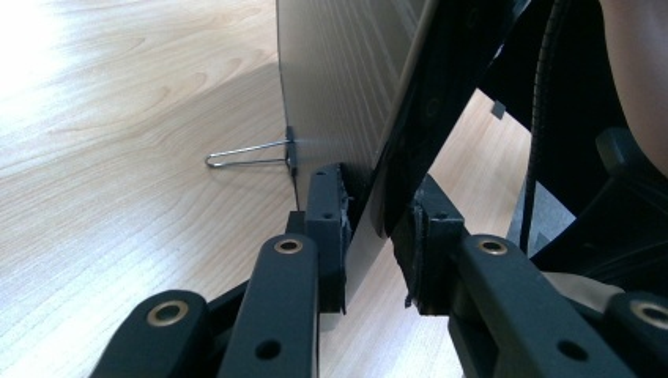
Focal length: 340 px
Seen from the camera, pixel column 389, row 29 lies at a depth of 0.068 metres.
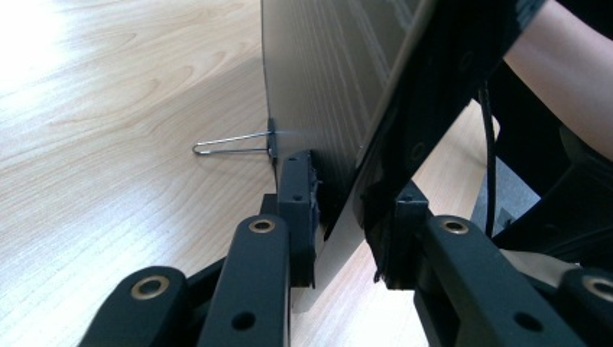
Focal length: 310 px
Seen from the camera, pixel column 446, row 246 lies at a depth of 0.067 metres.
